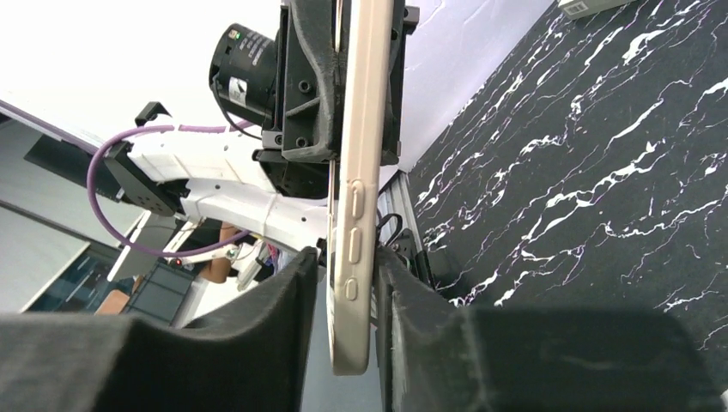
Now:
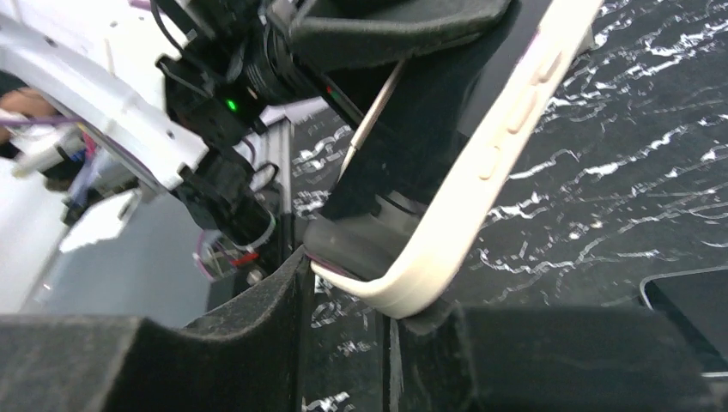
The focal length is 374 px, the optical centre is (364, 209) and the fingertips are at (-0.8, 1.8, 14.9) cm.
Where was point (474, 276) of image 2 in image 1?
[602, 252]
